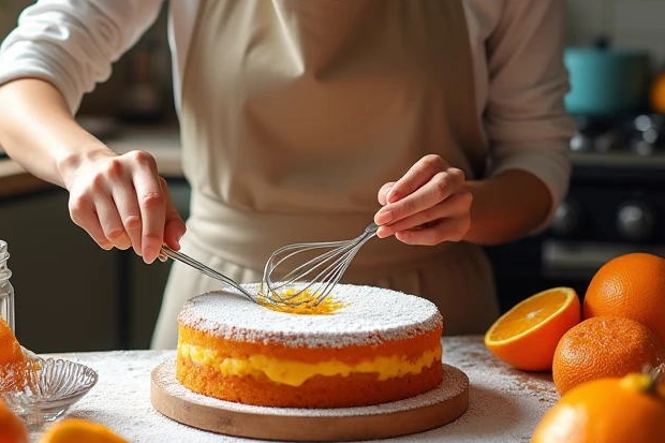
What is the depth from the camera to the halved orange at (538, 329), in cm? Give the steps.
Opposite edges: (564, 287), (514, 367)
Physical size across the line of sight ≈ 8.8 cm
Size in the image = √((564 - 514)² + (367 - 287)²) = 94 px
Focal length ≈ 1280 px
Depth = focal length × physical size / size in the image = 1280 × 8.8 / 94 = 119.8 cm
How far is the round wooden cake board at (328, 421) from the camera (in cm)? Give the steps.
Opposite edges: (149, 397), (469, 403)
Physical size across the line of sight ≈ 26.0 cm
Size in the image = √((469 - 149)² + (403 - 397)²) = 320 px
Depth = focal length × physical size / size in the image = 1280 × 26.0 / 320 = 104.0 cm
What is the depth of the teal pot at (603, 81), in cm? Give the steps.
Opposite edges: (568, 74), (652, 74)
Physical size across the line of sight ≈ 18.8 cm
Size in the image = 652 - 568 = 84 px
Depth = focal length × physical size / size in the image = 1280 × 18.8 / 84 = 286.5 cm
